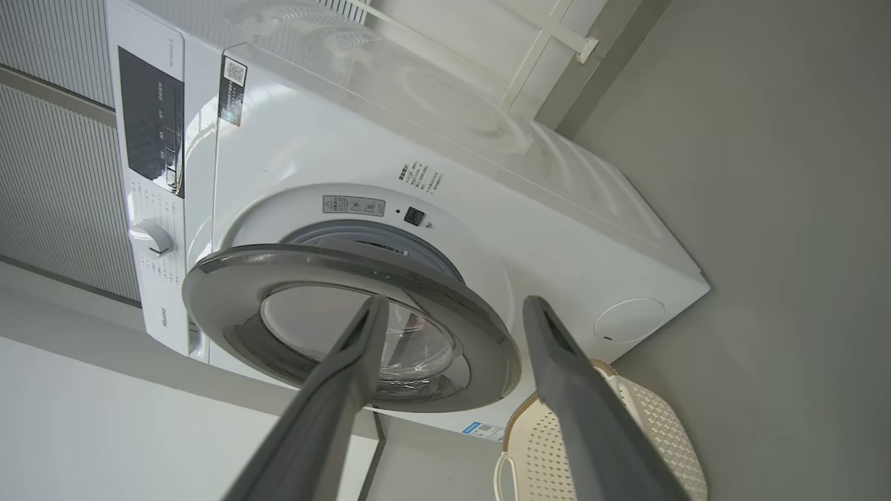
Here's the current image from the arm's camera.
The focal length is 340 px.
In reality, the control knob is 49 mm wide.
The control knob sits 461 mm from the camera.
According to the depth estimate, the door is 406 mm from the camera.
